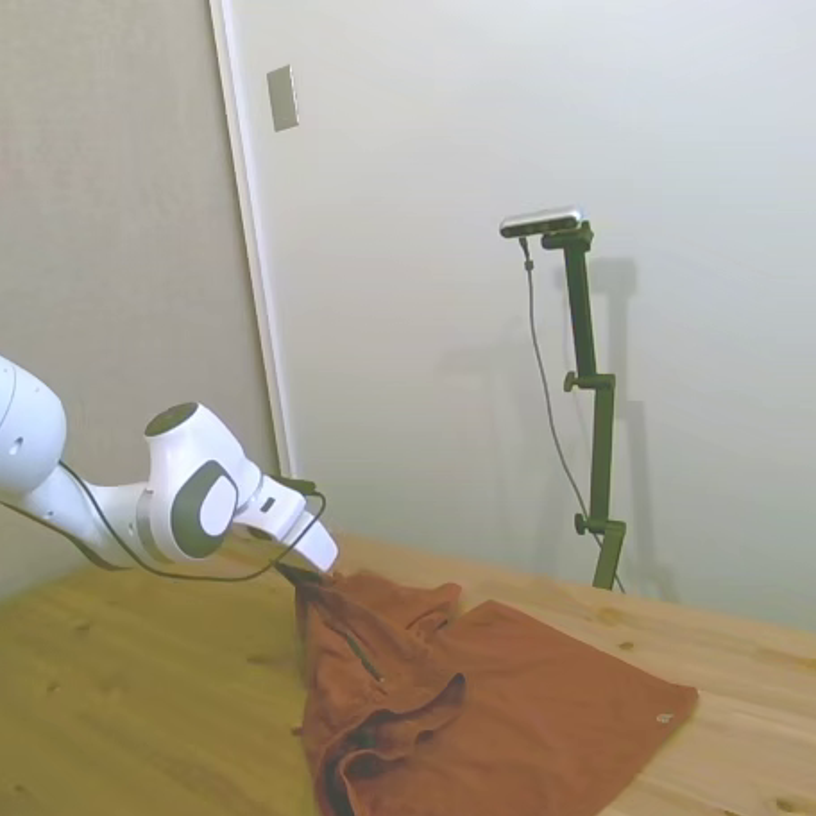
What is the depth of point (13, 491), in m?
0.604
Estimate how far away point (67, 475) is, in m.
0.742
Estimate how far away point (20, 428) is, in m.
0.561
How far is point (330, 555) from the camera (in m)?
0.857
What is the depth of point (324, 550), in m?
0.851
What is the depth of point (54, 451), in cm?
59.2
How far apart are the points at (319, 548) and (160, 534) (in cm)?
20.2
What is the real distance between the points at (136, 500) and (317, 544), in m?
0.221
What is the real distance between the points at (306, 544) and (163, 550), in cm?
17.4
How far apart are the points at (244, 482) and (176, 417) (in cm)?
11.5
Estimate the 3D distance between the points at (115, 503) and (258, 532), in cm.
16.7
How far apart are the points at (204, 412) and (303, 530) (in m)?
0.181
